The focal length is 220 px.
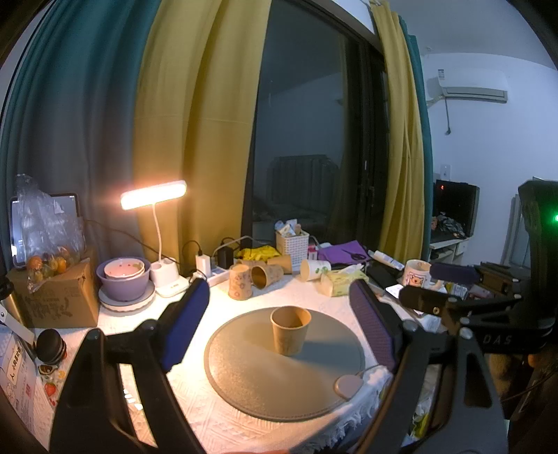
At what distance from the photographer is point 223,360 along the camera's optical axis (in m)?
0.335

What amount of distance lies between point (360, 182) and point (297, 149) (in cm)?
51.8

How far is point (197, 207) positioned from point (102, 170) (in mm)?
324

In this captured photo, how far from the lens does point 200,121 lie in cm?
53.5

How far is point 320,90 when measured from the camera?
114.0 cm

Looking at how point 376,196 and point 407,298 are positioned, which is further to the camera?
point 376,196

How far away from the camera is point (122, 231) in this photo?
498mm

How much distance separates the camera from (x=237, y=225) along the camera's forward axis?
2.422 feet

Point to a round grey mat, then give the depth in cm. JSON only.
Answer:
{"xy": [265, 381], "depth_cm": 29.5}

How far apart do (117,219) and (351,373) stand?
2.237 feet

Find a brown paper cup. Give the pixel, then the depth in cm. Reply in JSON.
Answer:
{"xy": [290, 330], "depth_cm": 33.1}

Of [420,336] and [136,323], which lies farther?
[136,323]

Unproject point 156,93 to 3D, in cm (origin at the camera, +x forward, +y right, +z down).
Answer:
(40.6, -31.4, -34.4)

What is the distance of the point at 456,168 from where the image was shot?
1.698m

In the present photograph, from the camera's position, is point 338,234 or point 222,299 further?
point 338,234

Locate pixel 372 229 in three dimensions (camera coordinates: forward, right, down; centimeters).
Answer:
(133.7, 63.6, 1.6)

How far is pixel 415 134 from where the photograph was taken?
3.655ft

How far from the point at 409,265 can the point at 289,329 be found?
1.611 ft

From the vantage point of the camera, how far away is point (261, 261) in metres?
0.697
